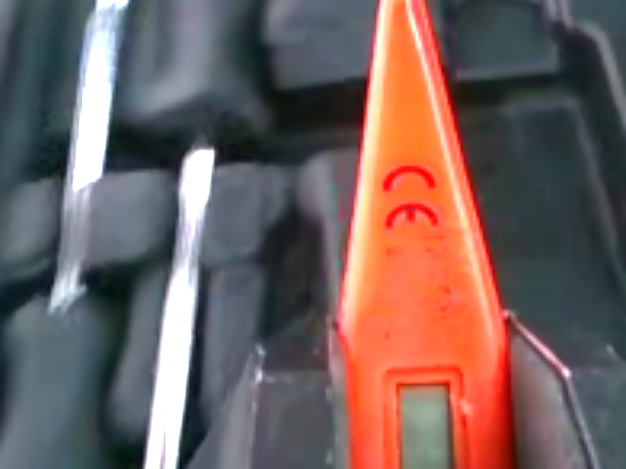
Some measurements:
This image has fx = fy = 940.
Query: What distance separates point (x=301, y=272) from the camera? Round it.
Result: 16 centimeters.
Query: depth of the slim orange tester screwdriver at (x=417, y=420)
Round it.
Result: 8 centimeters.
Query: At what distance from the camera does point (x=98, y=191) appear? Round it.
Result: 18 centimeters.
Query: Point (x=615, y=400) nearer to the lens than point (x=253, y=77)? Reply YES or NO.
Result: YES.
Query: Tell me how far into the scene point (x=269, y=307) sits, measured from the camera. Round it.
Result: 16 centimeters.
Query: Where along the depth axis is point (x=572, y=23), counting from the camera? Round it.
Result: 17 centimeters.
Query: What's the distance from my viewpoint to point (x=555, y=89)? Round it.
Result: 18 centimeters.
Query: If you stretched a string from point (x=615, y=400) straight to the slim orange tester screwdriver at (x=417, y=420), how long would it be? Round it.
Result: 2 centimeters.
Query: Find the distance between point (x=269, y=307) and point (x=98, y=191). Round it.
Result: 4 centimeters.
